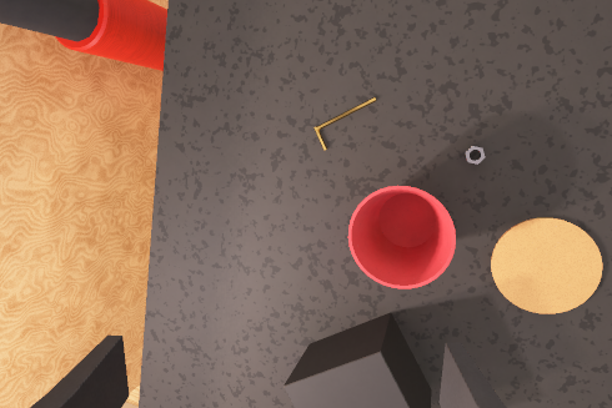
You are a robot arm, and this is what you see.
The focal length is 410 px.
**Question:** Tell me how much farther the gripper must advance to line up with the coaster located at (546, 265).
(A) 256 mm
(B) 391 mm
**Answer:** A

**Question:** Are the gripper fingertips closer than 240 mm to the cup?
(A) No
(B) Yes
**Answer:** A

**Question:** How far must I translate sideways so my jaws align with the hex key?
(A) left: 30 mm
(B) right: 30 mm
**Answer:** B

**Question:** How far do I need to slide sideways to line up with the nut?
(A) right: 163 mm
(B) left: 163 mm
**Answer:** A

